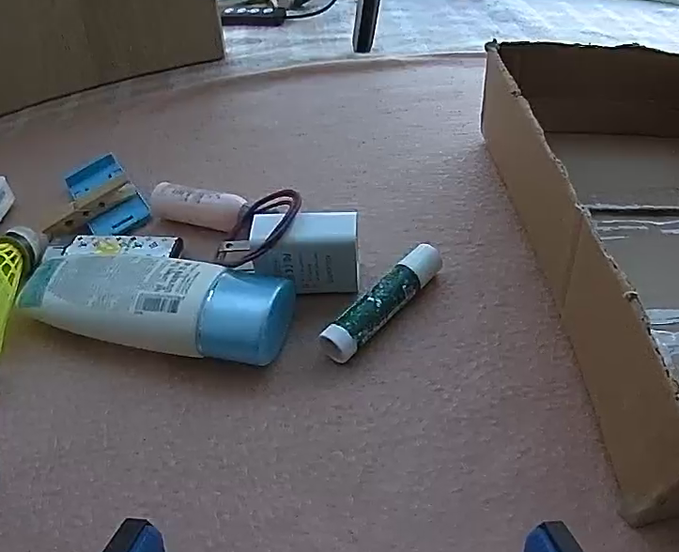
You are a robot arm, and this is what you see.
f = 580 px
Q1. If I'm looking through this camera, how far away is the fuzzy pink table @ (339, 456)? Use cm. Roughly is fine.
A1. Roughly 21 cm from the viewpoint.

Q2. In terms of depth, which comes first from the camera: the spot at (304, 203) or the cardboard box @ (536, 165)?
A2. I'd say the cardboard box @ (536, 165).

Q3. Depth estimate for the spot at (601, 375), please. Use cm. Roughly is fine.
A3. Estimated at 20 cm.

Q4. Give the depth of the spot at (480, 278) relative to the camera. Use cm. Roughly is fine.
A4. Somewhere near 27 cm.

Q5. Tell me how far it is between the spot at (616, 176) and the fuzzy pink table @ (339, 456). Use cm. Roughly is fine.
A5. roughly 23 cm

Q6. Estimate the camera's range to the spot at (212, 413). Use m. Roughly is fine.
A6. 0.23 m.

